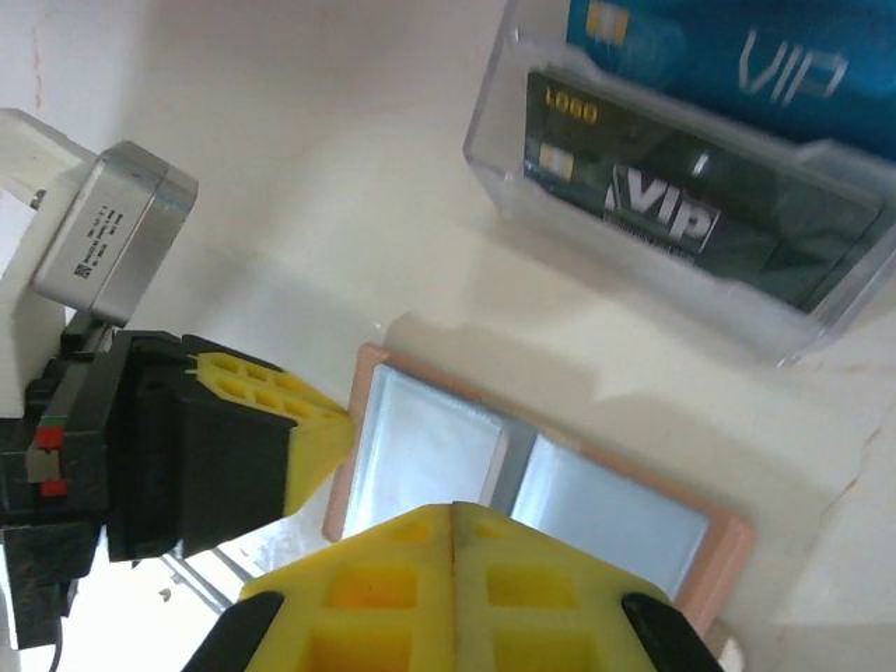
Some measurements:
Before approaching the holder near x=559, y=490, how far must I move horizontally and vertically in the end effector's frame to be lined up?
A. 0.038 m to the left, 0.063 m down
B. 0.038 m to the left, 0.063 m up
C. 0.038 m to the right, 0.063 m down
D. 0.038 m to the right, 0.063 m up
C. 0.038 m to the right, 0.063 m down
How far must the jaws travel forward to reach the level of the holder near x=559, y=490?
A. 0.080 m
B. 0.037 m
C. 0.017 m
A. 0.080 m
